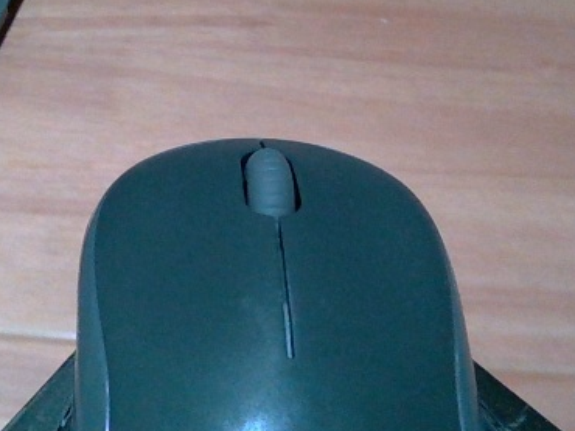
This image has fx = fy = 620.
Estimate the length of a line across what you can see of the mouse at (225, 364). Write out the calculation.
Real size: about 5.1 cm
Edge pixels: (75, 364), (471, 364)
Size in the image = 471 - 75 = 396 px
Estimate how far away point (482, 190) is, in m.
0.228
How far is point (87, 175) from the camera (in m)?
0.223
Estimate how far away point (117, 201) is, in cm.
9.5
